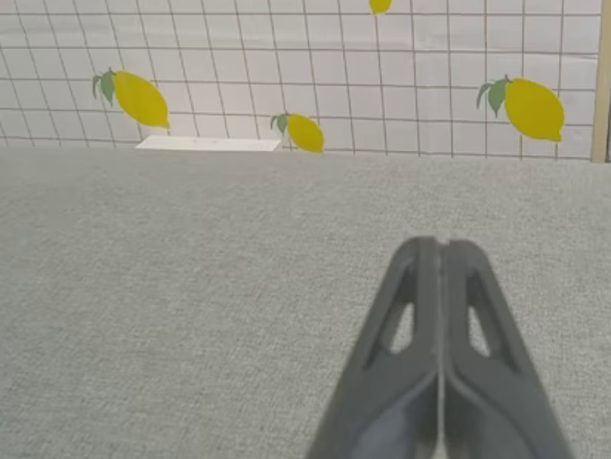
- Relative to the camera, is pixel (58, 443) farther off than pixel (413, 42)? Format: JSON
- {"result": false}
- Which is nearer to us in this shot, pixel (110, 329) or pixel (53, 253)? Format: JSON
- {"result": "pixel (110, 329)"}
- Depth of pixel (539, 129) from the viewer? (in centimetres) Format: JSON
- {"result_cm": 96.0}
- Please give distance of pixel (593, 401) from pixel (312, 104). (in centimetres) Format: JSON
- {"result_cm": 81.4}
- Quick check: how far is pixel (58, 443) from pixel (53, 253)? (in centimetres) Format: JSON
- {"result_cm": 14.9}
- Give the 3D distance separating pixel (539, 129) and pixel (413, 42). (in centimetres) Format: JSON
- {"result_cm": 20.8}
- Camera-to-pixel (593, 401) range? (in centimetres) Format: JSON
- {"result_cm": 28.4}
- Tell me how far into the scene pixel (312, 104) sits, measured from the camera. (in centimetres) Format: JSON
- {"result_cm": 105.2}
